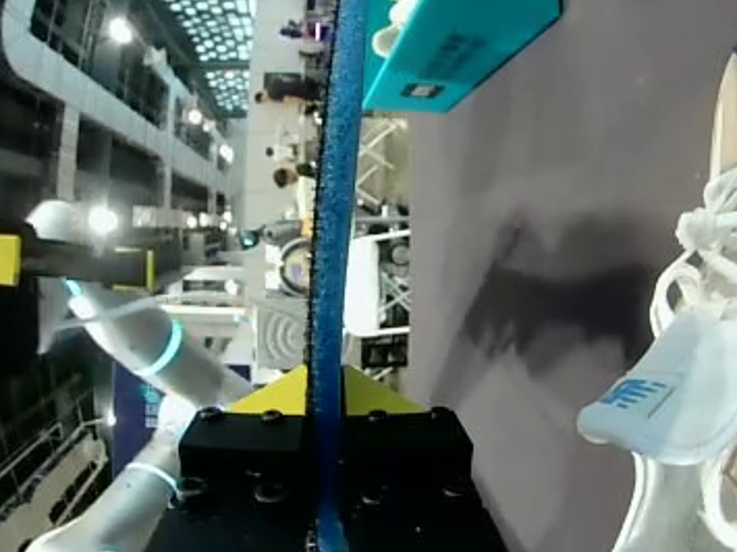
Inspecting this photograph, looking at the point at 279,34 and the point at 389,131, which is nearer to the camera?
the point at 389,131

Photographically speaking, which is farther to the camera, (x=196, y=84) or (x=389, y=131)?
(x=196, y=84)

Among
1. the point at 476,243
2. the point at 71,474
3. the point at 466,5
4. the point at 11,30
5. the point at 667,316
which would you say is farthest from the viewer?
the point at 71,474

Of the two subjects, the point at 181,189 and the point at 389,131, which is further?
the point at 181,189

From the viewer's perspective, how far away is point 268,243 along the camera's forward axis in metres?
3.453

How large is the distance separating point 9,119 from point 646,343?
253.51 inches

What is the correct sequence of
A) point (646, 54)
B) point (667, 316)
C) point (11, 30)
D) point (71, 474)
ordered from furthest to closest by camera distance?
point (71, 474), point (11, 30), point (646, 54), point (667, 316)

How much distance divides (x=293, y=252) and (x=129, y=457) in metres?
2.034

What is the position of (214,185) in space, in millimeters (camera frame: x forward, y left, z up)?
(7422, 2770, 1592)

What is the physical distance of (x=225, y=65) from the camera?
698.6 centimetres

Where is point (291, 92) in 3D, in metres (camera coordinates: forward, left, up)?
(6.366, 1.191, 2.878)

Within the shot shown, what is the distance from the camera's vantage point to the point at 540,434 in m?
0.428

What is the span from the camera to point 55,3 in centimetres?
418.3

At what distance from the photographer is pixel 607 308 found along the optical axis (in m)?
0.334

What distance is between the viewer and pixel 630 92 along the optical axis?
0.277 metres

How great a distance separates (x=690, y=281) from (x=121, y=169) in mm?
8227

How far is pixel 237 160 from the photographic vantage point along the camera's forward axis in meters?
7.463

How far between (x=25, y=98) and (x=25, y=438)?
16.501ft

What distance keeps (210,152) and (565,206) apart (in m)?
7.940

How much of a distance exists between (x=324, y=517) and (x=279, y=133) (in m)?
7.153

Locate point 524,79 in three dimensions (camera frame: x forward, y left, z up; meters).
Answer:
(0.431, -0.179, 0.211)

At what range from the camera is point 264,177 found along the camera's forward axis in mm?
6812

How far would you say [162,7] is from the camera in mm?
6133
